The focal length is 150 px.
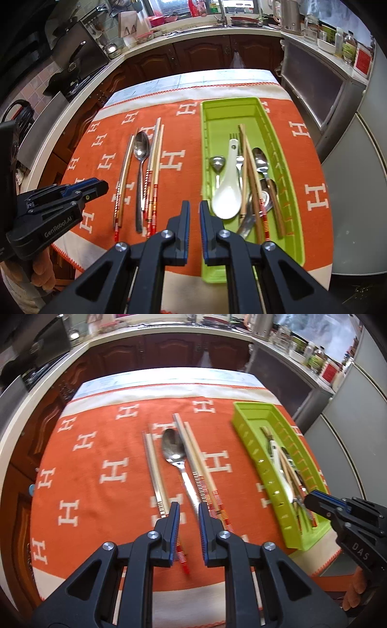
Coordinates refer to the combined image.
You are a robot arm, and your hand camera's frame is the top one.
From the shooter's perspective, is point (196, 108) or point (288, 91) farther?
point (288, 91)

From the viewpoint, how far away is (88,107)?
1.762 ft

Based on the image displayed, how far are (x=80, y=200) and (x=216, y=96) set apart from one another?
366 millimetres

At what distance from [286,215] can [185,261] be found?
0.162 m

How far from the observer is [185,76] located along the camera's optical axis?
0.466 metres

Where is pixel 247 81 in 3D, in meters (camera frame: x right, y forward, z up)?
(0.161, 0.381, 0.260)

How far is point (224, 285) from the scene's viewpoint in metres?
0.150

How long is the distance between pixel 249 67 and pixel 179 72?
48.8 cm

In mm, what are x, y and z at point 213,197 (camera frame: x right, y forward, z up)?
(27, 213, -45)

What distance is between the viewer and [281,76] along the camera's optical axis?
756 millimetres

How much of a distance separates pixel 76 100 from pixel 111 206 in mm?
539

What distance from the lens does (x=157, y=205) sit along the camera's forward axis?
0.766ft

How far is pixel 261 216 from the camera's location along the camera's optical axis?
0.177 meters

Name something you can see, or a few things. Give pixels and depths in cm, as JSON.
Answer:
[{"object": "orange H-patterned cloth", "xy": [183, 179], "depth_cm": 25.0}, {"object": "metal spoon", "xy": [141, 154], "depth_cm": 28.7}, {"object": "tray", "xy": [293, 232], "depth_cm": 14.1}, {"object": "ladle spoon", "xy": [228, 188], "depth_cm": 20.8}]

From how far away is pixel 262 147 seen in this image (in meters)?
0.247

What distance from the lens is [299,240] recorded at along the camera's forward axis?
0.125 metres

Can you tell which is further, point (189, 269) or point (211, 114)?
point (211, 114)

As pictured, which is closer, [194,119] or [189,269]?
[189,269]
